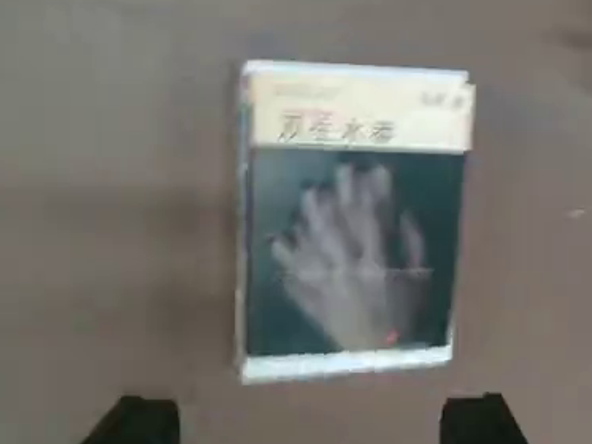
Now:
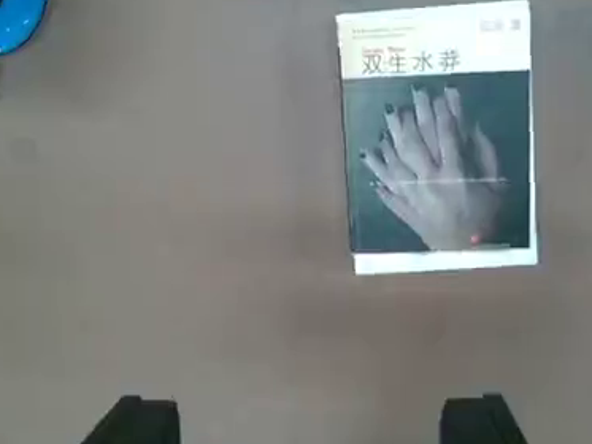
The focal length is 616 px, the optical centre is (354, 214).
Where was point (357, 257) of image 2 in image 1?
[251, 360]
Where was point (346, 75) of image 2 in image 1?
[259, 139]
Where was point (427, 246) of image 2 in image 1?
[337, 347]
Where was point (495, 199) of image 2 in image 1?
[417, 293]
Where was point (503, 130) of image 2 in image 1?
[432, 217]
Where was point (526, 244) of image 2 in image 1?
[443, 342]
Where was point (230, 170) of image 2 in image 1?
[79, 244]
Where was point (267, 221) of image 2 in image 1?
[127, 310]
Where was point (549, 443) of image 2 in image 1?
out of view
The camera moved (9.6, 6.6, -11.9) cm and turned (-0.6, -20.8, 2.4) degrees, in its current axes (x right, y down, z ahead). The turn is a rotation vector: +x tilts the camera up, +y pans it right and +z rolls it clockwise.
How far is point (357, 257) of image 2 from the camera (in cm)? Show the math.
Same point in image 1: (251, 360)
Lens distortion: small
Corrected for the turn = (251, 360) rotated by (0.6, 20.8, -2.4) degrees = (483, 354)
Parallax in x = 483 - 357 = 126 px
Pixels from centre = 483 - 354 = 129 px
Depth = (focal length * move right - pixels from centre * move ahead) / parallax = (616 * 9.6 - 129 * (-11.9)) / 126 = (5913.6 - (-1535.1)) / 126 = 7448.7 / 126 = 59.1 cm
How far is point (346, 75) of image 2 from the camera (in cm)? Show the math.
Same point in image 1: (259, 139)
Lens distortion: small
Corrected for the turn = (259, 139) rotated by (0.6, 20.8, -2.4) degrees = (482, 131)
Parallax in x = 482 - 346 = 136 px
Pixels from centre = 482 - 354 = 128 px
Depth = (focal length * move right - pixels from centre * move ahead) / parallax = (616 * 9.6 - 128 * (-11.9)) / 136 = (5913.6 - (-1523.2)) / 136 = 7436.8 / 136 = 54.7 cm
